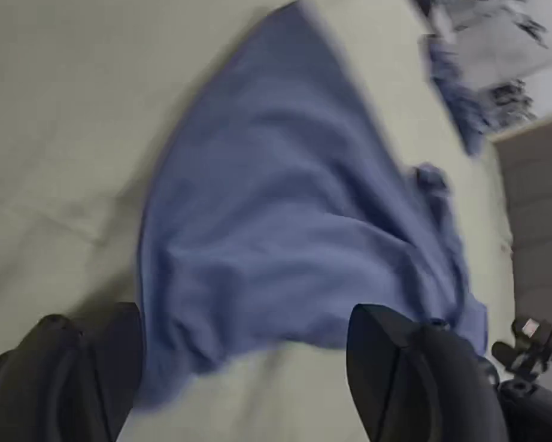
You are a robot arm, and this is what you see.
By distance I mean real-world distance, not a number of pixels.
Input: Find the distance between point (211, 8) and point (45, 357).
Output: About 24.2 centimetres.
Input: farther from camera: point (487, 289) or point (211, 8)?
Output: Point (487, 289).
Input: Report the depth value at point (463, 121).
Output: About 70.5 centimetres.
Input: Pick the nearer of point (480, 17) and point (363, 55).
Output: Point (363, 55).
Input: Please tell me the depth of point (151, 425) as seen from the camera.
Output: About 14.9 centimetres.
Input: What distance is point (45, 357) from the camera at?
Output: About 7.2 centimetres.
